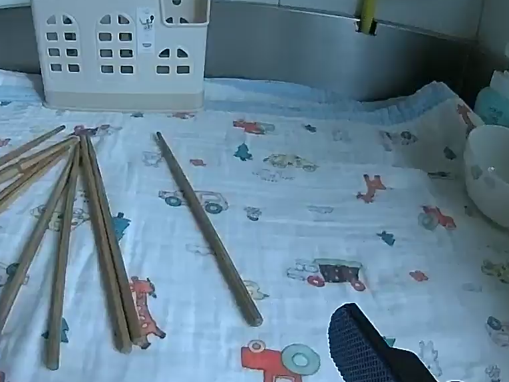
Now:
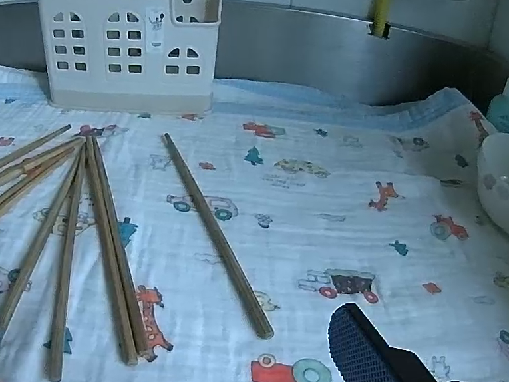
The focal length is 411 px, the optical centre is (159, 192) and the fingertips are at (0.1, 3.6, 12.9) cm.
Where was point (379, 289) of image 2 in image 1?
[367, 278]
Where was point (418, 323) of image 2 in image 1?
[406, 310]
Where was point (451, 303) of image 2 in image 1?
[439, 291]
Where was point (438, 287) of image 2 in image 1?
[425, 275]
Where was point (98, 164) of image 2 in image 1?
[92, 162]
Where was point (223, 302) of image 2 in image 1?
[214, 291]
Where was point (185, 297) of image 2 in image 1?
[177, 287]
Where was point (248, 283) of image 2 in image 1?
[238, 273]
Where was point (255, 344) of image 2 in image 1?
[245, 330]
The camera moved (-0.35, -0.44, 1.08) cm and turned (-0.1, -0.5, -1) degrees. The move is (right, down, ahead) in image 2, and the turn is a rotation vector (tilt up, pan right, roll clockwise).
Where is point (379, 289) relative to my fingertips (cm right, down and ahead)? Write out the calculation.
Same point in image 1: (367, 278)
Lens distortion: too large to triangulate
Depth ≈ 24.7 cm
Right of the camera ≈ 15.1 cm
Down from the camera ≈ 6.6 cm
Offset = (right, down, depth) − fingertips = (15.1, 6.6, 24.7) − (0.1, 3.6, 12.9) = (15.0, 3.0, 11.8) cm
Would closing now pinch that exact spot? no
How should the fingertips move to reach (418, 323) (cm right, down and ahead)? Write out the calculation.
Same point in image 1: (406, 310)
Lens distortion: too large to triangulate
Depth ≈ 22.1 cm
Right of the camera ≈ 17.1 cm
Down from the camera ≈ 8.6 cm
Offset = (right, down, depth) − fingertips = (17.1, 8.6, 22.1) − (0.1, 3.6, 12.9) = (17.0, 5.0, 9.2) cm
Would closing now pinch that exact spot? no
